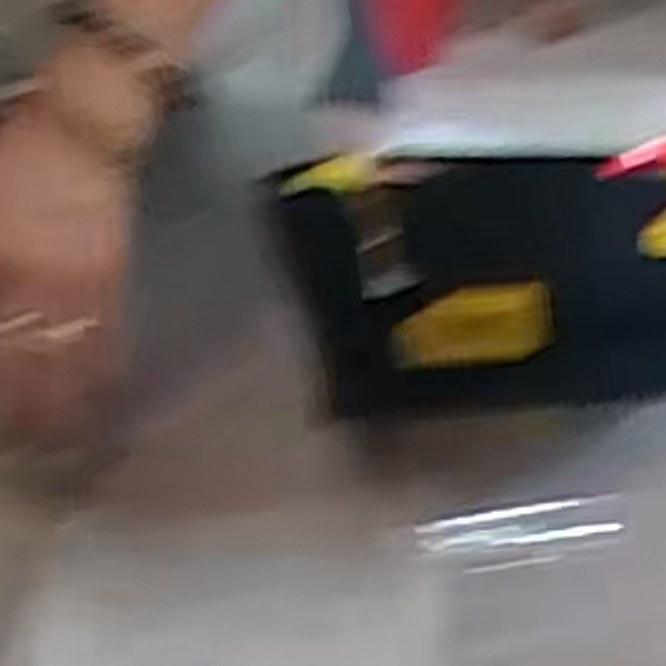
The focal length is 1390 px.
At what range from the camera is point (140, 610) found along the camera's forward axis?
24.40 inches

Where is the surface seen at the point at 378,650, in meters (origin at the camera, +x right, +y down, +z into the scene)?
(0.020, 0.135, 0.598)

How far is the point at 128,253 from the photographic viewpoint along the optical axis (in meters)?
0.665

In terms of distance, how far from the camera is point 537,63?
1.745 meters

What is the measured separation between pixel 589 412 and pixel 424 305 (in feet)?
0.314

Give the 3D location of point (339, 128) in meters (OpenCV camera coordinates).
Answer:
(0.004, -0.122, 0.828)

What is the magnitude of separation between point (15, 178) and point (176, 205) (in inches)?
5.22

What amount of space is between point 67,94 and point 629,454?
0.304 metres

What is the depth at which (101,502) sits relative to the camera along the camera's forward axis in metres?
0.680

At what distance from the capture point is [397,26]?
167.4 centimetres

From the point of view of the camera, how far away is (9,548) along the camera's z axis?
0.720 meters

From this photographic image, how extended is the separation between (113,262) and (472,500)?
20.0 cm

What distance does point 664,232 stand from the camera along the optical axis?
58.9 cm

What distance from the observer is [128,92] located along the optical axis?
2.123 feet

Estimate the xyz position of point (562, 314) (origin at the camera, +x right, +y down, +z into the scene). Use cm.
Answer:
(10.9, -0.9, 65.3)

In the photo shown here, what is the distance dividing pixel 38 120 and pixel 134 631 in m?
0.228

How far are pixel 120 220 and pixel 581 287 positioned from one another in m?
0.218

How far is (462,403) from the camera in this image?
0.665m
